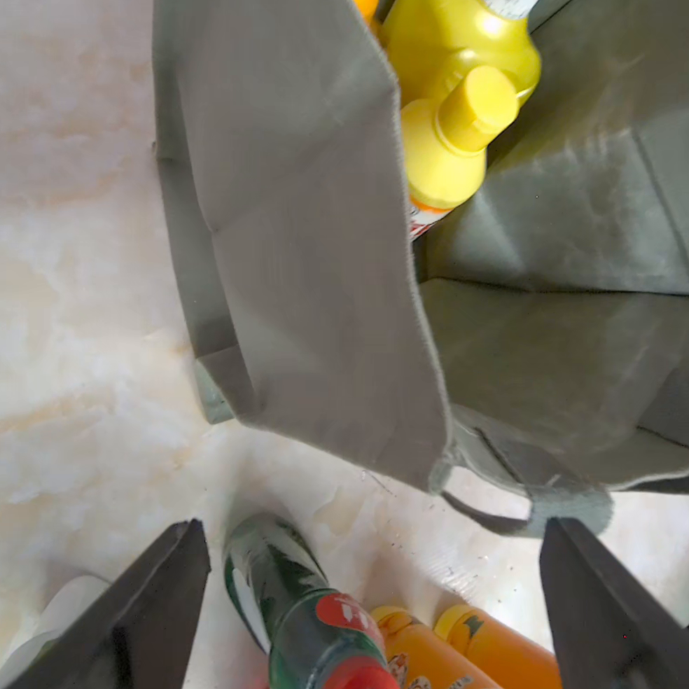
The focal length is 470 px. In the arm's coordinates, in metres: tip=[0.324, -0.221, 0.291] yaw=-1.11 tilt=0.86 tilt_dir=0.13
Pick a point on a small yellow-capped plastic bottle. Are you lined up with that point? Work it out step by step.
Small yellow-capped plastic bottle: pixel (451, 128)
Going straight down, the gripper lands at: (235, 482)
Error right in the picture ≈ 0.057 m
Error up in the picture ≈ 0.145 m
Picture right, in the arm's axes = (cos(yaw), sin(yaw)) = (cos(-1.11), sin(-1.11)) = (0.445, -0.896)
Picture up, in the arm's axes = (-sin(yaw), cos(yaw)) = (0.896, 0.445)
Move = error right × picture right + error up × picture up = 0.057 × (0.445, -0.896) + 0.145 × (0.896, 0.445) = (0.155, 0.013) m
Goal = tip + move = (0.324, -0.221) + (0.155, 0.013) = (0.479, -0.208) m
Distance to move = √(0.155² + 0.013²) = 0.156 m
Lined up (within 0.02 m)? 0.156 ≥ 0.02, so no
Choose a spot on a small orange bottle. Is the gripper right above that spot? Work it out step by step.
Small orange bottle: pixel (512, 659)
Going straight down, the gripper lands at: (235, 482)
Error right in the picture ≈ 0.172 m
Error up in the picture ≈ -0.098 m
Picture right, in the arm's axes = (cos(yaw), sin(yaw)) = (cos(-1.11), sin(-1.11)) = (0.445, -0.896)
Picture up, in the arm's axes = (-sin(yaw), cos(yaw)) = (0.896, 0.445)
Move = error right × picture right + error up × picture up = 0.172 × (0.445, -0.896) + (-0.098) × (0.896, 0.445) = (-0.011, -0.198) m
Goal = tip + move = (0.324, -0.221) + (-0.011, -0.198) = (0.313, -0.419) m
Distance to move = √((-0.011)² + (-0.198)²) = 0.198 m
Lined up (within 0.02 m)? 0.198 ≥ 0.02, so no
